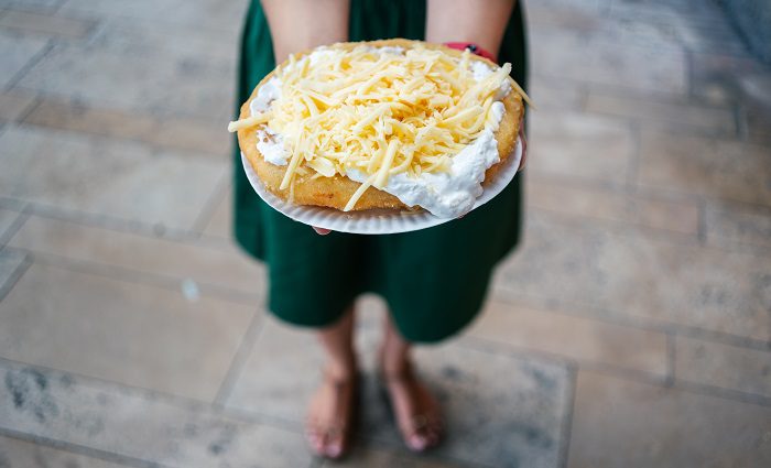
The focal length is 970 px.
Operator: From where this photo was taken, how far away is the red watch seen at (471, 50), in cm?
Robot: 78.7 centimetres
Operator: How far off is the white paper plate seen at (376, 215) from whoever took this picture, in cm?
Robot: 70.4 centimetres
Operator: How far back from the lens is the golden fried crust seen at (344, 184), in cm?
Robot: 70.5 centimetres
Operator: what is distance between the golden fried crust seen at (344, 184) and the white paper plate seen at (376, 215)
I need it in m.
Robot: 0.032 metres
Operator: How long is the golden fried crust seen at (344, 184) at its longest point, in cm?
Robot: 19.8 centimetres
